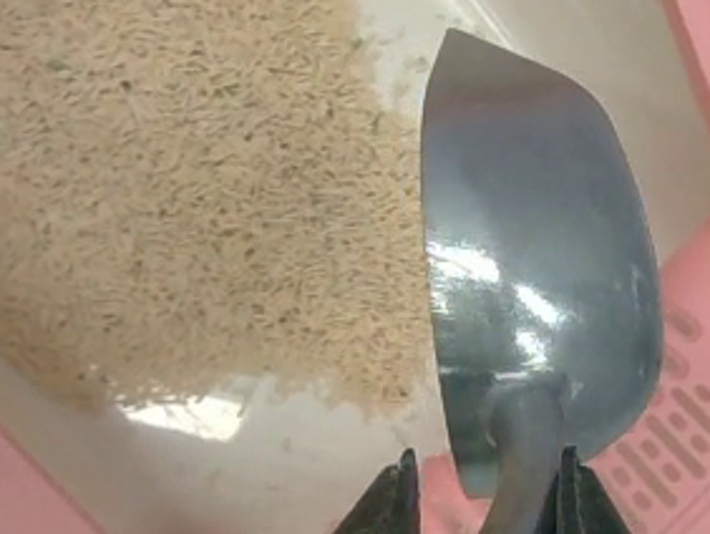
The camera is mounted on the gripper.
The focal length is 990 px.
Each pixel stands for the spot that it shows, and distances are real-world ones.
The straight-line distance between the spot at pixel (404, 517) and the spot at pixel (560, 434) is 1.6 in.
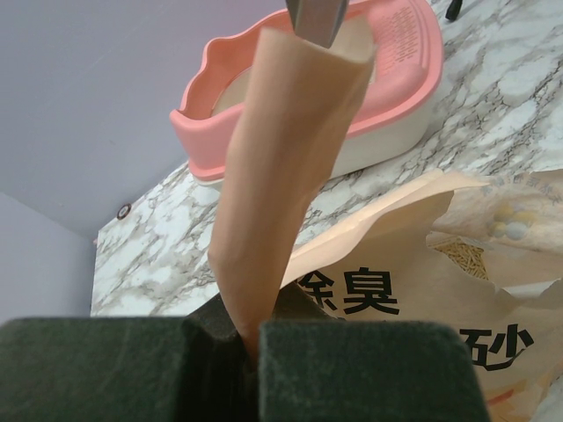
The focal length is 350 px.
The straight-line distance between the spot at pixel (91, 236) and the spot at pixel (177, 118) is 19.0 in.
